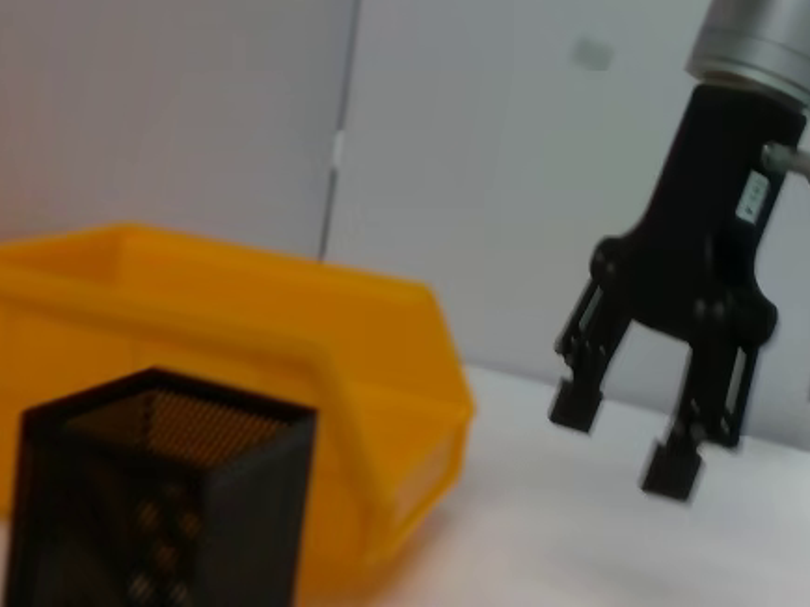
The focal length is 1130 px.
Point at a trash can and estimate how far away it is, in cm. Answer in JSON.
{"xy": [229, 330], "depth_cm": 47.4}
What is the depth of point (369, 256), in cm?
93.7
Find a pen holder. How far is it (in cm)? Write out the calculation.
Pixel: (144, 498)
Edge pixels: (13, 487), (308, 487)
Size in the image = 308 - 13 = 295 px
Actual size ≈ 9.5 cm
Distance = focal length · actual size / size in the image = 1130 · 9.5 / 295 = 36.4 cm
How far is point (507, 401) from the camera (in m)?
0.82
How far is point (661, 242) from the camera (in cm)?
49.1
